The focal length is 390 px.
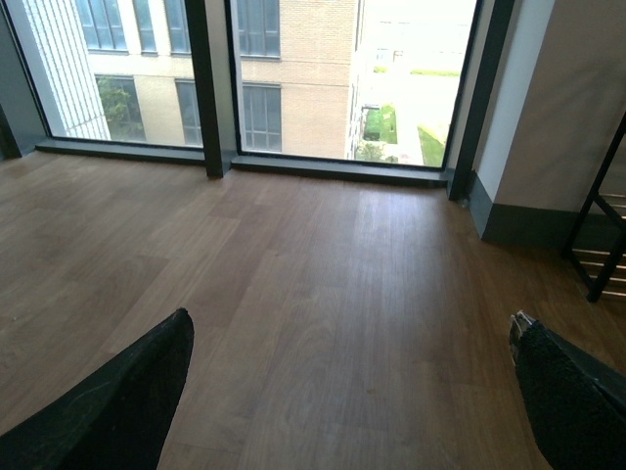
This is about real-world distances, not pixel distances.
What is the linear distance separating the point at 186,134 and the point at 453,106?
1.066 m

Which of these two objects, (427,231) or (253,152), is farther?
(253,152)

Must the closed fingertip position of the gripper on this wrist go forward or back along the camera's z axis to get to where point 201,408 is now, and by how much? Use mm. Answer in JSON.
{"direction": "forward", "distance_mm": 529}

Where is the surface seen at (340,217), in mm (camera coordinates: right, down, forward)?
(84, -65, 1153)

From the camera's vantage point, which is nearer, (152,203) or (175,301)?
(175,301)

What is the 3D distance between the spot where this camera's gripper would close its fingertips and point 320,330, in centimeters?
69.2

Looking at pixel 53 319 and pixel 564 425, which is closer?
pixel 564 425

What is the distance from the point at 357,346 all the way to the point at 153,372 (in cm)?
69.8

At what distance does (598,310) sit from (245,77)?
133.3 cm

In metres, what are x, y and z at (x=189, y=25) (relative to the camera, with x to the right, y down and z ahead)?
(-0.387, -0.673, 1.220)

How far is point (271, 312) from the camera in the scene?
2.679 ft

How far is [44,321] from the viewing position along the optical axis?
788mm

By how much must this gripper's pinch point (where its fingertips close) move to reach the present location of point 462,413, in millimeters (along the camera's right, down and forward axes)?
(233, 259, 525)

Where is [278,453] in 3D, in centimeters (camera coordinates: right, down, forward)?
(-5.0, 31.5, 57.3)

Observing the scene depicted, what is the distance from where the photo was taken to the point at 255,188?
132.1cm

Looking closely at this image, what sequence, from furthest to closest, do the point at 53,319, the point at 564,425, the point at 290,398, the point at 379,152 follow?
the point at 379,152 > the point at 53,319 > the point at 290,398 > the point at 564,425

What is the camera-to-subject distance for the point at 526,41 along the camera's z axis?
944 mm

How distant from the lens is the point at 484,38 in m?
1.087

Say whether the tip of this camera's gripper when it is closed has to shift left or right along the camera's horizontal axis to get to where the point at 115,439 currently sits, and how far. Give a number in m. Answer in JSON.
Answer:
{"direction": "left", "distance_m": 0.044}

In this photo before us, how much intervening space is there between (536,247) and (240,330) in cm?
83.6

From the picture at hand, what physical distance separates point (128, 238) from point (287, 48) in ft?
2.848

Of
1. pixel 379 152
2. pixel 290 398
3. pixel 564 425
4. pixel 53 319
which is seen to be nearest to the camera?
pixel 564 425

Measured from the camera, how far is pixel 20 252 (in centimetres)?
99.5

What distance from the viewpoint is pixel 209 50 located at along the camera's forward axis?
1.246 m

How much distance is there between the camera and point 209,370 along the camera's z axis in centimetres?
69.4

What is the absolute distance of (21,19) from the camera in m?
1.518

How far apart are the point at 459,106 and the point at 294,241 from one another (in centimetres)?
79.5
